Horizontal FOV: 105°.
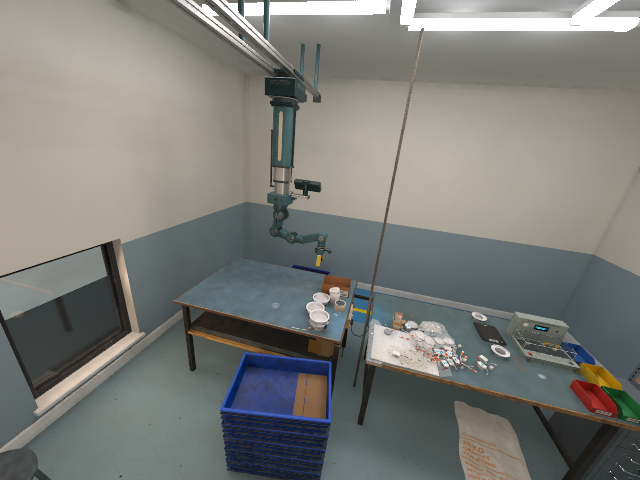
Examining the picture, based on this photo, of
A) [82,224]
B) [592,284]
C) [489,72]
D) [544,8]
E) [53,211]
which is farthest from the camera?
[592,284]

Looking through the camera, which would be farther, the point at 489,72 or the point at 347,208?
the point at 347,208

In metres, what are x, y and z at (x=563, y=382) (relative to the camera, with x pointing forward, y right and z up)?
(1.518, 1.518, -0.888)

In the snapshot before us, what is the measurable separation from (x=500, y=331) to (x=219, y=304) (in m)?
2.234

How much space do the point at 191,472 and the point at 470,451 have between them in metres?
1.933

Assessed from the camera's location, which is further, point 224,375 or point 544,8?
point 224,375

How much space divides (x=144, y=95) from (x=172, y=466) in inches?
106.04

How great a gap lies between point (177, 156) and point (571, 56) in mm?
3383

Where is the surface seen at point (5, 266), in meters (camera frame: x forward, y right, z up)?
(1.372, -1.771, -0.149)

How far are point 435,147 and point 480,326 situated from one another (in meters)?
2.090

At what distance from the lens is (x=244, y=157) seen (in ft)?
11.680

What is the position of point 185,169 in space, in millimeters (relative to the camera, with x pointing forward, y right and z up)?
(2520, -1392, 730)

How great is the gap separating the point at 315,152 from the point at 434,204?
1.723m

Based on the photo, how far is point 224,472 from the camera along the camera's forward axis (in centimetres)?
154.9

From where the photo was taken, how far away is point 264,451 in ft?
4.743

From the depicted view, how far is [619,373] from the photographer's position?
2.431 meters

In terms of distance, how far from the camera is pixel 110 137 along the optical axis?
1783 mm

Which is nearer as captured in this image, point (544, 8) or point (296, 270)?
point (544, 8)

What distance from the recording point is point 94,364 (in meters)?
1.971

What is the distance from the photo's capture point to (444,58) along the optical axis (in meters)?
2.088

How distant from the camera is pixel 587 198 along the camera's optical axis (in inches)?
109.09

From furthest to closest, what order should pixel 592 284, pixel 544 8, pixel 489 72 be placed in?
pixel 592 284 > pixel 489 72 > pixel 544 8

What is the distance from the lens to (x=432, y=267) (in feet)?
11.302
